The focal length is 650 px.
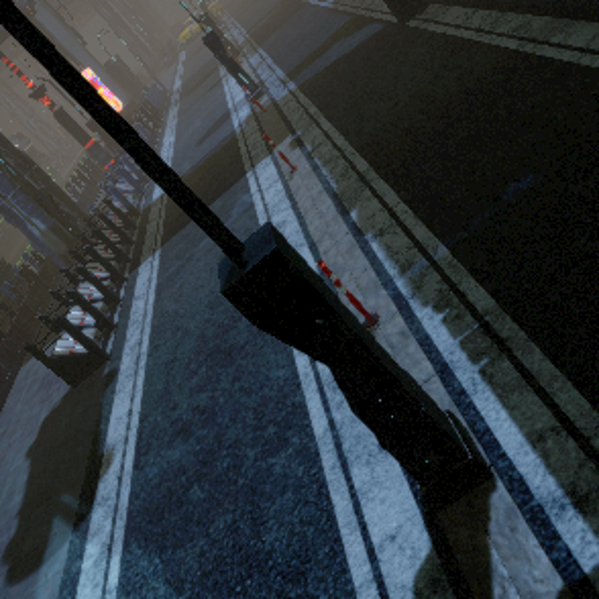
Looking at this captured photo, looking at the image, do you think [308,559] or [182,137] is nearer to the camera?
[308,559]

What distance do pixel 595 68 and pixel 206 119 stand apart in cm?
1837

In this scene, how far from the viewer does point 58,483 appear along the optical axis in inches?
398

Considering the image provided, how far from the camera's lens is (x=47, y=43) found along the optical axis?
3.56m

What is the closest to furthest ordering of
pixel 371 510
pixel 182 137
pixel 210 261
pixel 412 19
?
pixel 371 510 → pixel 210 261 → pixel 412 19 → pixel 182 137

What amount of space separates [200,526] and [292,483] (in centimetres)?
124

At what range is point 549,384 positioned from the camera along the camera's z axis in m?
5.24

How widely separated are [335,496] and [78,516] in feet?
15.2

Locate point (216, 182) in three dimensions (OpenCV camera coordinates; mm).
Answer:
(-2153, -3050, 16697)

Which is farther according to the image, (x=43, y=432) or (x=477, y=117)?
(x=43, y=432)

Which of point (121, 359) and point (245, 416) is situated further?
point (121, 359)

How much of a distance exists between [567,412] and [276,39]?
2499 cm

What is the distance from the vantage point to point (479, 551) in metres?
4.61

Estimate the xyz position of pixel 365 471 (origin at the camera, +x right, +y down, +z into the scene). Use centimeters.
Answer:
(58, 153, 590)

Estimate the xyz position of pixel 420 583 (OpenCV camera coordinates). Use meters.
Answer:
(0.86, 2.02, 4.77)

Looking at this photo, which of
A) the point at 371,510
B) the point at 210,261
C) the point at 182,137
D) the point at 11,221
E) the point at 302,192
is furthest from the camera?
the point at 182,137

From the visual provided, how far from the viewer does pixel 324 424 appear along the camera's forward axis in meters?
6.75

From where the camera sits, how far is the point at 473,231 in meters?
7.41

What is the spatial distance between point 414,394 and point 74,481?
6.90m

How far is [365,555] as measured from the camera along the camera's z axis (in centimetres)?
526

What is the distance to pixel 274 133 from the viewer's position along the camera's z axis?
16223 mm

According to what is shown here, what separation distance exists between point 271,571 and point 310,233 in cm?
571

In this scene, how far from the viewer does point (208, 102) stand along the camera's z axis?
27.0 m
